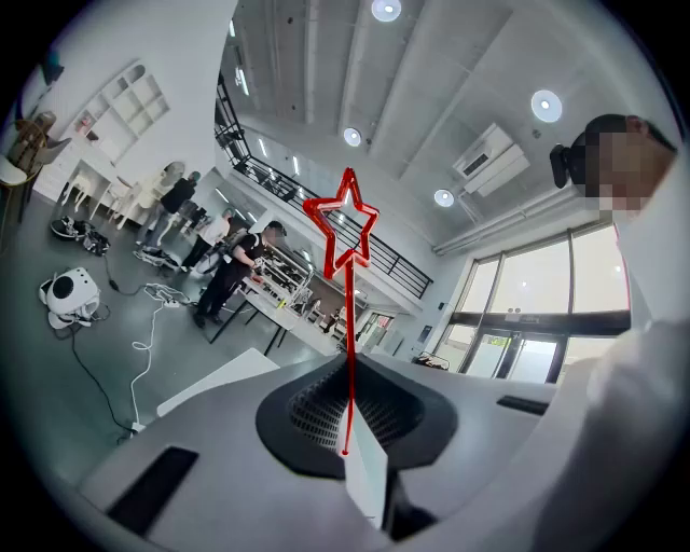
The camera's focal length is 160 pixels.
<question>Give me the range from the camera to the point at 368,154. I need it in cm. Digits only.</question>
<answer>485.3</answer>
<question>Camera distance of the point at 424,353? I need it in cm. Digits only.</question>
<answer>320.3</answer>
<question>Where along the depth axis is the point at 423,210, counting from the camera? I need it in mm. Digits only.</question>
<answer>5001</answer>
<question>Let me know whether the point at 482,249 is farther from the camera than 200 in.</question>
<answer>Nope.</answer>
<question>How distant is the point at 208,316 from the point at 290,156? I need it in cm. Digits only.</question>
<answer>710.1</answer>
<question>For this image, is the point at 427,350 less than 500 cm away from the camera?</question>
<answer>Yep.</answer>
